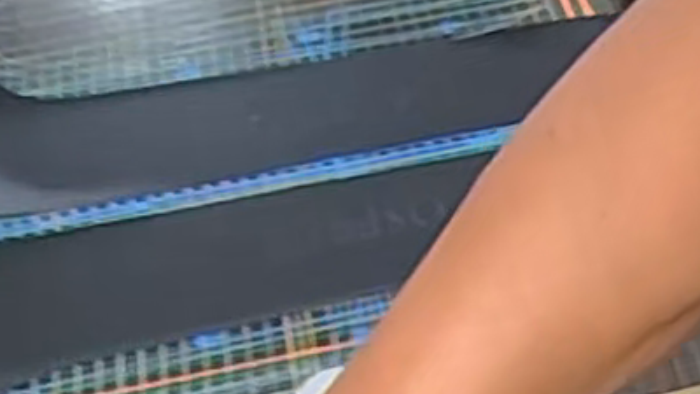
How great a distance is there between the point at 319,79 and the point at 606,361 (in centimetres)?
38.6

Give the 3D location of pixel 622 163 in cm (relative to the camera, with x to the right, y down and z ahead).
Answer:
(7.0, -0.9, 30.5)

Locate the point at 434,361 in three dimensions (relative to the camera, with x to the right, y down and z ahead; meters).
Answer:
(0.023, 0.043, 0.318)

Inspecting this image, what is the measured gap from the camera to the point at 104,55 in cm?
70.4

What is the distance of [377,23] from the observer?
69.5 cm

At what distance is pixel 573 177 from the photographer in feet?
1.017

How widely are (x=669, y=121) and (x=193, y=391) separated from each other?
314 millimetres

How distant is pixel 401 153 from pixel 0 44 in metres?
0.256

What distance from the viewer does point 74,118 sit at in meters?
0.678

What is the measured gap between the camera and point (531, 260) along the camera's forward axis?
0.312m

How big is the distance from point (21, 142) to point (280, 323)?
20.2cm

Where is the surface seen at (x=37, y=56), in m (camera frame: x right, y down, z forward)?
(-0.182, -0.082, 0.704)

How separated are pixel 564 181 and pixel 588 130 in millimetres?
15

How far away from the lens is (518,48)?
0.680m

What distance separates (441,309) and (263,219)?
12.03 inches

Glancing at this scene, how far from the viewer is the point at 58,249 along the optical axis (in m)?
0.621

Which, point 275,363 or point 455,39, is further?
point 455,39

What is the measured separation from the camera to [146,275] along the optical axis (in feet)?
2.018

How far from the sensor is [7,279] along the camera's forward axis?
617mm
